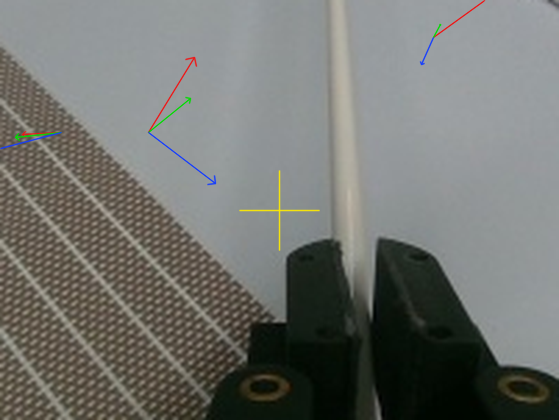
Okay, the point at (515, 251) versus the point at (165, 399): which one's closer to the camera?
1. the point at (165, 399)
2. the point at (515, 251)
1
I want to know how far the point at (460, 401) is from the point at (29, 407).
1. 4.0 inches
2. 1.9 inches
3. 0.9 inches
1
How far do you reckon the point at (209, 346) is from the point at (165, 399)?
0.6 inches
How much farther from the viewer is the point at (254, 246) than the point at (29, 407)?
1.0 inches
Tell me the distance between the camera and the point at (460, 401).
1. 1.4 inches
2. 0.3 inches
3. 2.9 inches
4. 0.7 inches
3
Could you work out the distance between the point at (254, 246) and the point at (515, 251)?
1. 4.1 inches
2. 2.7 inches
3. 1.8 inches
2
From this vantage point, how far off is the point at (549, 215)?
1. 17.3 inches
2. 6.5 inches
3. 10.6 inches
2
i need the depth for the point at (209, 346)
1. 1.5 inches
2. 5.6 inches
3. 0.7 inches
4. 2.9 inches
2
